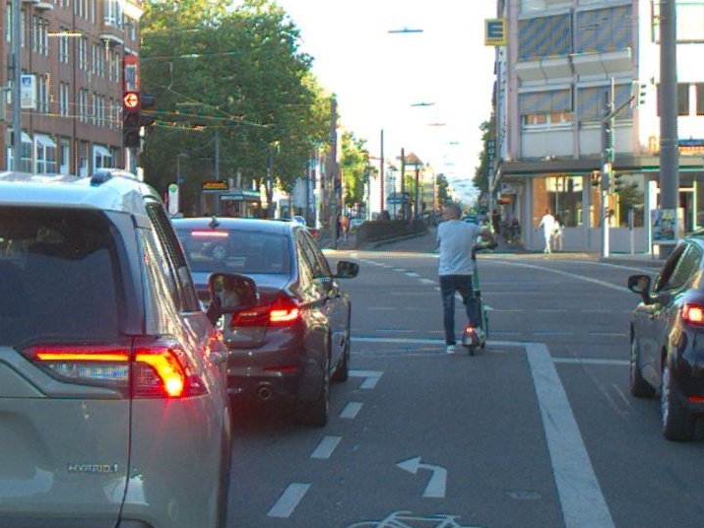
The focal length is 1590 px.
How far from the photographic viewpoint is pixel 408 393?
1408cm

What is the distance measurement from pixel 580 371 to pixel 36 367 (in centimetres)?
1255

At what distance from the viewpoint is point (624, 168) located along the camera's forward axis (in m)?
66.1

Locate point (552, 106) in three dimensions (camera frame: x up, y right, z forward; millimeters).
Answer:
(6425, 8547, 69181)

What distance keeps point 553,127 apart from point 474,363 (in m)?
53.4

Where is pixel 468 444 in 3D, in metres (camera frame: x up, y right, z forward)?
(-1.19, 0.79, 11.16)

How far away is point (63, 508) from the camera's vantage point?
4.19 metres

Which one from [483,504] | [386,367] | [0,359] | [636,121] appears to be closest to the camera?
[0,359]

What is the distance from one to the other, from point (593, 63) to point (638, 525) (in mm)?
60000

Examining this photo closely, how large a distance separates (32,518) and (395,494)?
5141 mm

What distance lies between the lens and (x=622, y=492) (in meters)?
9.41

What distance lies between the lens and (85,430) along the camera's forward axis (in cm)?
422

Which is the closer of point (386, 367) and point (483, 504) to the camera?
point (483, 504)

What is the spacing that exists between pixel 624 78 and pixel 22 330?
63.6 metres

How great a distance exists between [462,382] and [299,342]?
13.6 feet

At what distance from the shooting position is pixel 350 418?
12395 millimetres

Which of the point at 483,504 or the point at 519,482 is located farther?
the point at 519,482

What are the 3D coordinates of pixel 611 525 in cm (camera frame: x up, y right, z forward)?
(-129, 134, 846)

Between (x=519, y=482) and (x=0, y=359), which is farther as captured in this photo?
(x=519, y=482)

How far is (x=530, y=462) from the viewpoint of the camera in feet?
34.4

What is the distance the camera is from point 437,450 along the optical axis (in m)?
10.9

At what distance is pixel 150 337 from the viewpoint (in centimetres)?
439

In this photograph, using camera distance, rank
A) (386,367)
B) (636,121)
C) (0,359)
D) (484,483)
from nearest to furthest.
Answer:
1. (0,359)
2. (484,483)
3. (386,367)
4. (636,121)
